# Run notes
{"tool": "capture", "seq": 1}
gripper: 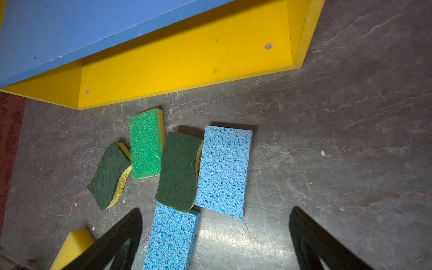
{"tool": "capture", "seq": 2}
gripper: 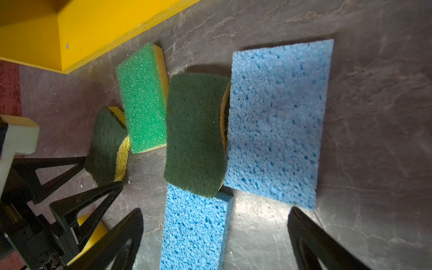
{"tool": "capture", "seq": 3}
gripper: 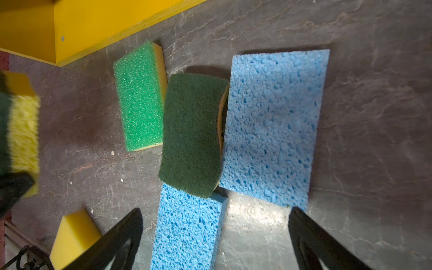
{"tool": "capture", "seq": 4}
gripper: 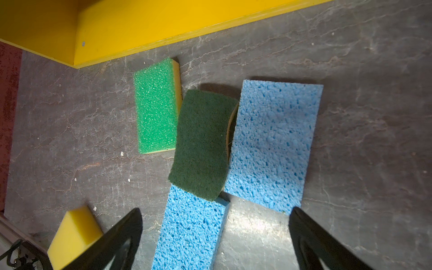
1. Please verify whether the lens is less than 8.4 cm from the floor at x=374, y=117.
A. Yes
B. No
B. No
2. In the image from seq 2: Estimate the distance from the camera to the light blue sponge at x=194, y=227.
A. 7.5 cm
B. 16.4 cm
B. 16.4 cm
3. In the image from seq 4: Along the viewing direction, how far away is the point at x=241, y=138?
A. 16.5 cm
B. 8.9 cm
A. 16.5 cm
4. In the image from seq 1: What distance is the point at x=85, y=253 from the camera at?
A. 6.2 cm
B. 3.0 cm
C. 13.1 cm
A. 6.2 cm
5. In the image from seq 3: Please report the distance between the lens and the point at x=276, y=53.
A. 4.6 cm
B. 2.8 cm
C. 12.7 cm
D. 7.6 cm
C. 12.7 cm
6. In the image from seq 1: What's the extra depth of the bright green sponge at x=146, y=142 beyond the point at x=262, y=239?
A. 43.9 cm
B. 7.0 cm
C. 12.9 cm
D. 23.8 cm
B. 7.0 cm
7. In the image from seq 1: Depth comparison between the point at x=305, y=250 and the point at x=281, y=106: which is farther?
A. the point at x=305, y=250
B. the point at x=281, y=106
B. the point at x=281, y=106
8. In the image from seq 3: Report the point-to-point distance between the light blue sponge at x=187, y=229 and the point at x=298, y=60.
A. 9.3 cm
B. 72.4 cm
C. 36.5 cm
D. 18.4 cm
D. 18.4 cm
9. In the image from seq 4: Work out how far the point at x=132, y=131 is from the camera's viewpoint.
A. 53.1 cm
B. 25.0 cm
B. 25.0 cm
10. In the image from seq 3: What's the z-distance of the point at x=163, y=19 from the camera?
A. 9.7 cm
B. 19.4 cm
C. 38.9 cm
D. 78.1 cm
B. 19.4 cm
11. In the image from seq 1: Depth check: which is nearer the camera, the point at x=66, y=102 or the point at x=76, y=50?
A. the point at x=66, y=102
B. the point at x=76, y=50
B. the point at x=76, y=50
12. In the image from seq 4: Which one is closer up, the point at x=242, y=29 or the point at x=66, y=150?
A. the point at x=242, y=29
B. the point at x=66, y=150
A. the point at x=242, y=29
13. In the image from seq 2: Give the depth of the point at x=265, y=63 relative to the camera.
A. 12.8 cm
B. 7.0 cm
A. 12.8 cm
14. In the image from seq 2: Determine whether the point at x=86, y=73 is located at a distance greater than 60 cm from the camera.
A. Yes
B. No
B. No
